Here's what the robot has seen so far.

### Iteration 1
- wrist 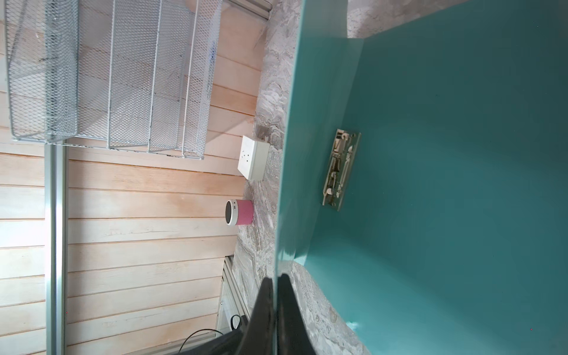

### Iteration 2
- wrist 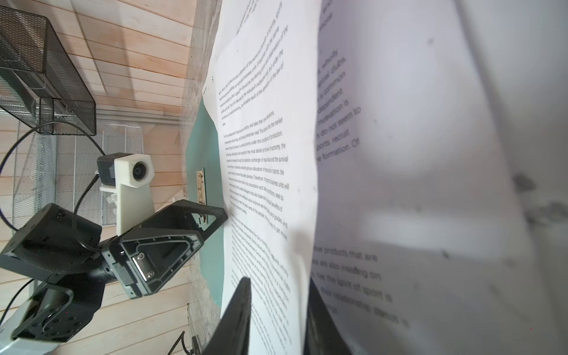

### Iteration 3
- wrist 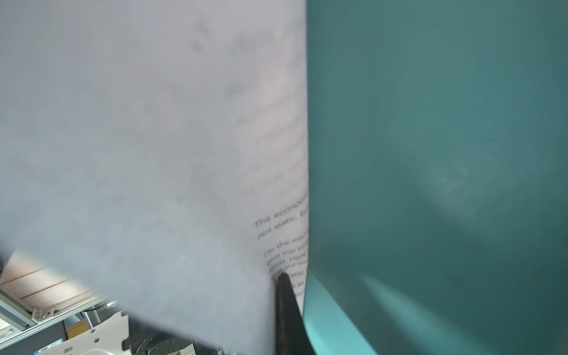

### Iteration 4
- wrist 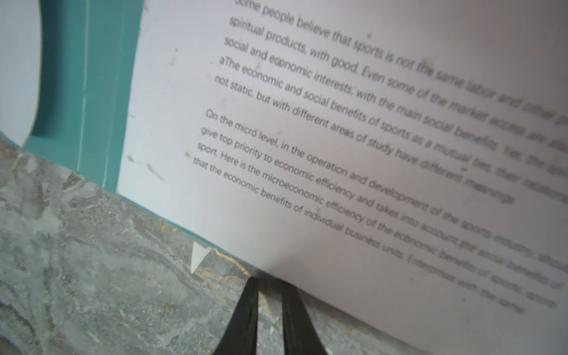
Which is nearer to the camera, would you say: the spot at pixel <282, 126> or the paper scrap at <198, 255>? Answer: the spot at pixel <282, 126>
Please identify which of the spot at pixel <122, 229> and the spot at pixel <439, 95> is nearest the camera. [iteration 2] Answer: the spot at pixel <439, 95>
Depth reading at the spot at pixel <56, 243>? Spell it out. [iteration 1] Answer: four hundred sixty-seven millimetres
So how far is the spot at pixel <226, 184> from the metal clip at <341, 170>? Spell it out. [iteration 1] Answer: four hundred sixty-six millimetres
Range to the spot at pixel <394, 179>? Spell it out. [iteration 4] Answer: seventy-four millimetres
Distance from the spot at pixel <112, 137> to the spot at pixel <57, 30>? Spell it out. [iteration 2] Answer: three hundred fifty-seven millimetres
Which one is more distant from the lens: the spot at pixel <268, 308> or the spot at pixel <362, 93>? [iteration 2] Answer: the spot at pixel <268, 308>
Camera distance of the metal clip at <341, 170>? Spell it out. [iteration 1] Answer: two hundred forty-two millimetres
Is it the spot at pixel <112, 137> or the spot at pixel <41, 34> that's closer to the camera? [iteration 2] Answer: the spot at pixel <41, 34>
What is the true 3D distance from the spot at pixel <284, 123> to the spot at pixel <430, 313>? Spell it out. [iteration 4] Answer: ninety-six millimetres
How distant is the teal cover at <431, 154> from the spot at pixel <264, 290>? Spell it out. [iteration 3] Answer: seventy-four millimetres
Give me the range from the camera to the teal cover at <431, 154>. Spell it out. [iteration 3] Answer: forty-three millimetres
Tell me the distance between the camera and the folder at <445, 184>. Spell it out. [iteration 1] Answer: one hundred fifty-seven millimetres
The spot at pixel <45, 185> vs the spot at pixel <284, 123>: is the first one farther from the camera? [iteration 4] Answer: yes
